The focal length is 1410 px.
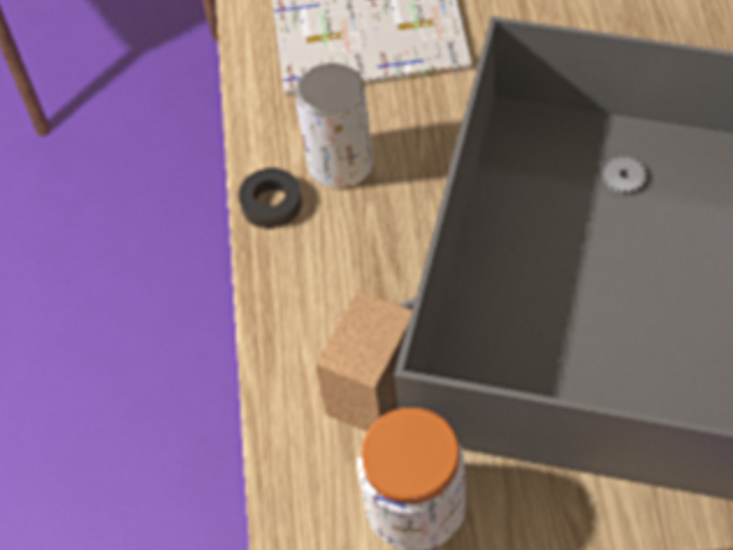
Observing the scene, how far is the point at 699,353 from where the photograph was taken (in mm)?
1274

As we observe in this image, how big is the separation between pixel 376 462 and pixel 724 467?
28.7cm

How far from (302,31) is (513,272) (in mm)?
373

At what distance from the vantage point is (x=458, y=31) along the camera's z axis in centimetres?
149.0

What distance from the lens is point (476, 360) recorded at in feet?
4.22

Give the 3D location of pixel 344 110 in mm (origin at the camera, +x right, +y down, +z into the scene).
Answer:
(-21, -152, 1303)

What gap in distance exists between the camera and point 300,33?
150.3cm

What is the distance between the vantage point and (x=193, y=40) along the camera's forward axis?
108.52 inches

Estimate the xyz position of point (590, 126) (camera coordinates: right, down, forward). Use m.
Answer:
(0.228, -0.151, 1.420)

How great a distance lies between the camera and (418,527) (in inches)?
45.33

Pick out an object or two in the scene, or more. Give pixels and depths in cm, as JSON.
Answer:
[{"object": "jar", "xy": [414, 479], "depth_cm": 111.7}, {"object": "can", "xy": [335, 124], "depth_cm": 131.3}]

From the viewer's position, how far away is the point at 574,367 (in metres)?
1.28

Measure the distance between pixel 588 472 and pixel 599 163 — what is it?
0.33 m

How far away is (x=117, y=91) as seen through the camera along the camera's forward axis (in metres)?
2.70
